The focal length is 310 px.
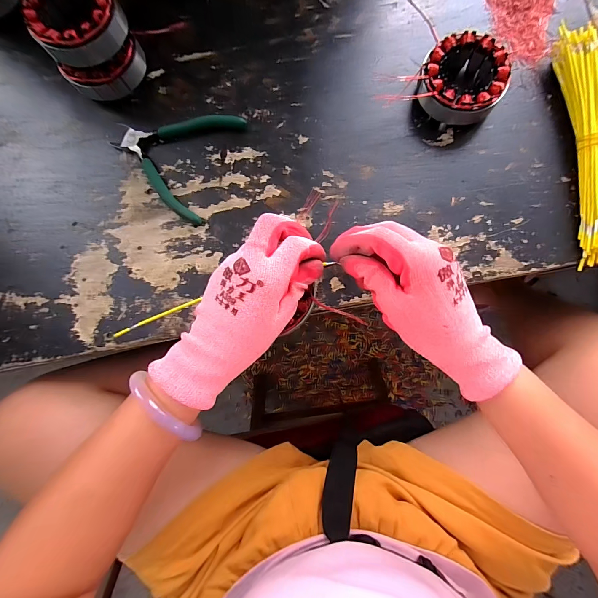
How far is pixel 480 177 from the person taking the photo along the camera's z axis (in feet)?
1.051

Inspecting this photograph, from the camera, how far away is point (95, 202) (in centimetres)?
35.2

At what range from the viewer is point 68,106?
0.367 metres

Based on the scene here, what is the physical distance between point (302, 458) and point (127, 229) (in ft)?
1.248

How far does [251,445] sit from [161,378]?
13.30 inches

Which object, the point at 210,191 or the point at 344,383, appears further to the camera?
the point at 344,383

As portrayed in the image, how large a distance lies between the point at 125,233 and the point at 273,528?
0.354 meters

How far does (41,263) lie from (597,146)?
0.597 metres

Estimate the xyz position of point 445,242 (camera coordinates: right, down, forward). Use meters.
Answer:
(0.157, -0.061, 0.316)

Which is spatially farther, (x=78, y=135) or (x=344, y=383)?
(x=344, y=383)

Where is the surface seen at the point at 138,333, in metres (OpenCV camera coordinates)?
(-0.164, 0.034, 0.326)

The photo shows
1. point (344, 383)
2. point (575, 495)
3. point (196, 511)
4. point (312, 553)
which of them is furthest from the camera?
point (344, 383)

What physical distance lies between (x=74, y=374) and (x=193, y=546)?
0.247 metres

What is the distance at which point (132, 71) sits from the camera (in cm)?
34.2

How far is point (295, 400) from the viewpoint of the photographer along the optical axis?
85.9 cm

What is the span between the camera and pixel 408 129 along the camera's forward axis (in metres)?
0.333

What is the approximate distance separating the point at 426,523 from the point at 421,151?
1.313 feet

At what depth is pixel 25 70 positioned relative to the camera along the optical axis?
0.371m

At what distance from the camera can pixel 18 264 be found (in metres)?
0.351

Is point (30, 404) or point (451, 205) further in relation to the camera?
point (30, 404)

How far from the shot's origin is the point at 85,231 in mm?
347

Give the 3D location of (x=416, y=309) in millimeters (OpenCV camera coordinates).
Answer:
(84, 6, 213)

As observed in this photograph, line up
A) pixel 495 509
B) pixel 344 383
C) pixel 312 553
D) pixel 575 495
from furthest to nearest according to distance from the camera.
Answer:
1. pixel 344 383
2. pixel 495 509
3. pixel 312 553
4. pixel 575 495
